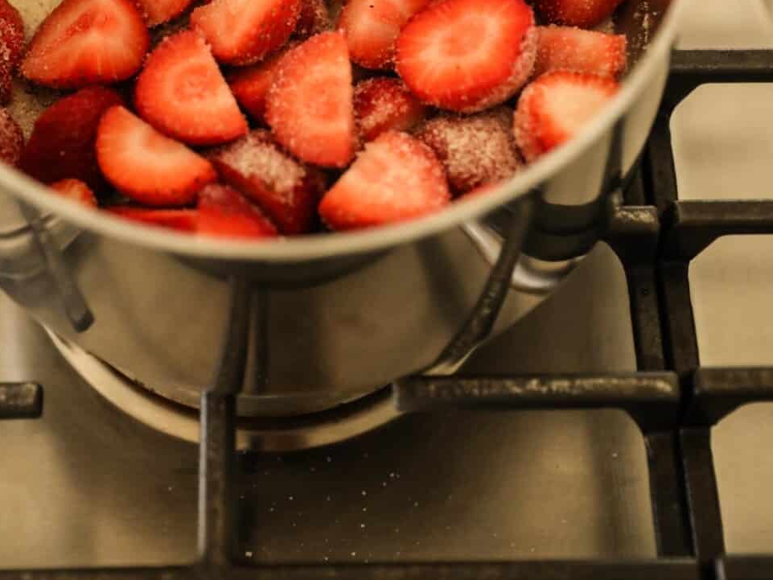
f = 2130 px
The z-distance from the camera to the halved strawberry at (468, 48) is 523 millimetres.
